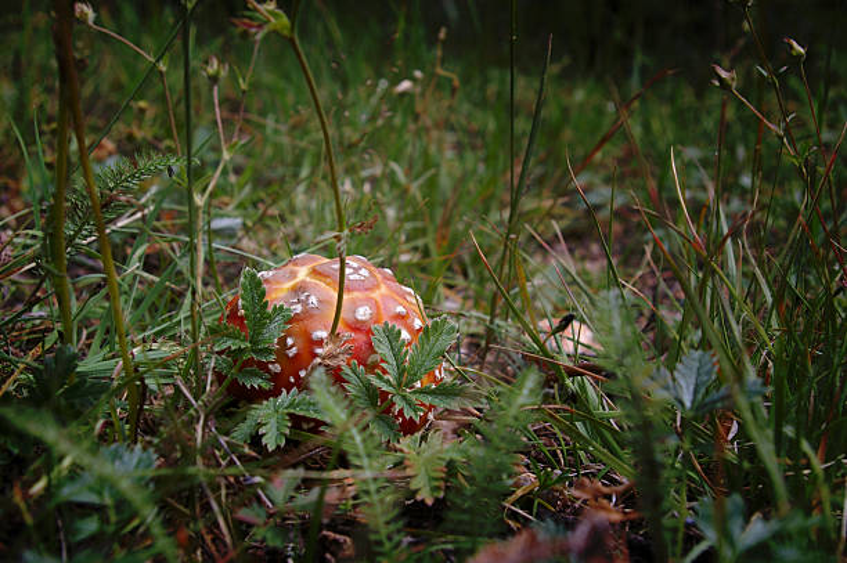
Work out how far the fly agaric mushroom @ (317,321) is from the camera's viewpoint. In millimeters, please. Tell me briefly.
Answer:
Maybe 317 millimeters.
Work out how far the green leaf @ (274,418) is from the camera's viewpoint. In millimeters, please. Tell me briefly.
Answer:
Maybe 290 millimeters.
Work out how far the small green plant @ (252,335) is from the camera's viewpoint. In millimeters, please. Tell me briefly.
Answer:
Maybe 306 millimeters.
